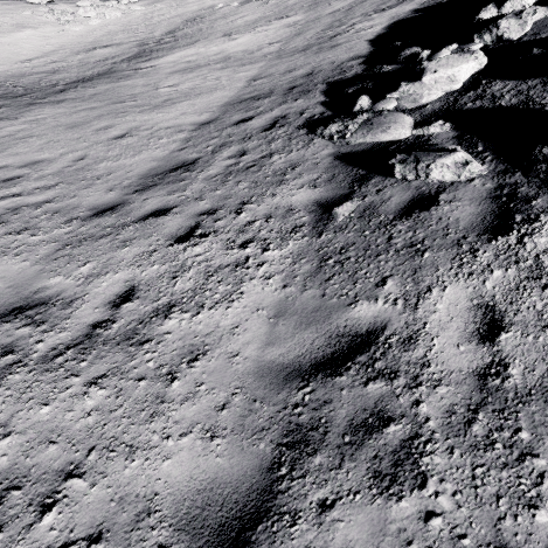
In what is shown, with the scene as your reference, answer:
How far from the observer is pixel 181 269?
5.06 m

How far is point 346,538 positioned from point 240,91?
11795mm

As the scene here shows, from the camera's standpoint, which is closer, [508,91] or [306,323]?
[306,323]

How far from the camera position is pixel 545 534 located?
89.5 inches

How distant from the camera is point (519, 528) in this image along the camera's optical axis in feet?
7.63

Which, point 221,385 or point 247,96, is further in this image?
point 247,96

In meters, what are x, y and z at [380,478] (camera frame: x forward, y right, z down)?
(2.73, 0.79, 1.49)

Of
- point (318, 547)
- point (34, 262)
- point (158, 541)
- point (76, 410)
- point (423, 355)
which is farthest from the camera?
point (34, 262)

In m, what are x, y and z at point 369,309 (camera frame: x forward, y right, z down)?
(3.85, 1.00, 0.36)

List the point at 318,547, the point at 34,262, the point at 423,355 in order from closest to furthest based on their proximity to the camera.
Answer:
the point at 318,547 < the point at 423,355 < the point at 34,262

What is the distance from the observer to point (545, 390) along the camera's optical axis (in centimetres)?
296

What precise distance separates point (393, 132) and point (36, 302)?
6047mm

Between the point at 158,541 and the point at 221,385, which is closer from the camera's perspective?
the point at 158,541

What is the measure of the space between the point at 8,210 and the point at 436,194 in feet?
24.8

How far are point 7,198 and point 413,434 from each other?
8.51 metres

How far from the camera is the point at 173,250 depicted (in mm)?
5380

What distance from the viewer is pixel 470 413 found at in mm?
2956

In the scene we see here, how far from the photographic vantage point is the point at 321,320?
3.95 meters

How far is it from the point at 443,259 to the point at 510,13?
7.33 metres

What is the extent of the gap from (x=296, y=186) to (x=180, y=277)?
99.3 inches

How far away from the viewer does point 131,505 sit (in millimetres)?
2935

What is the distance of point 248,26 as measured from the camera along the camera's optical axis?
59.5 ft

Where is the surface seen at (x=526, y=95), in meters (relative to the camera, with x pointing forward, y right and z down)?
(5.95, 4.20, -2.97)
